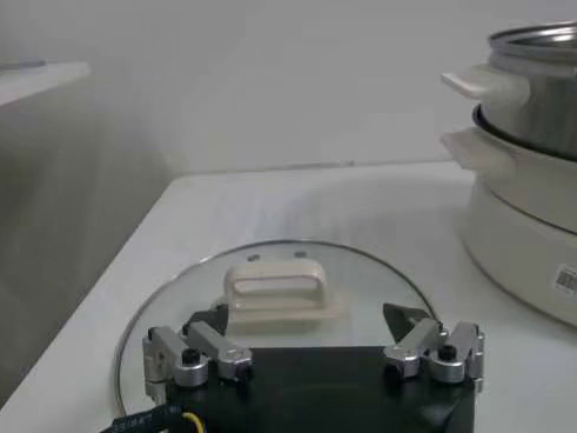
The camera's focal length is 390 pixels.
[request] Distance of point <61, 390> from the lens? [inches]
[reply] The depth is 12.4 in.
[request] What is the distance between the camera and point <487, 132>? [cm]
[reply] About 34.5 cm from the camera.
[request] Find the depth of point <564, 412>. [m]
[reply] That's 0.269 m.
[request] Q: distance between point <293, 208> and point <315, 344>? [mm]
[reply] Straight line: 258 mm.
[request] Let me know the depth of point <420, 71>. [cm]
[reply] Point <420, 71> sits about 60.9 cm away.
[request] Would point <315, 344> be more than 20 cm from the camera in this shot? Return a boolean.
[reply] true
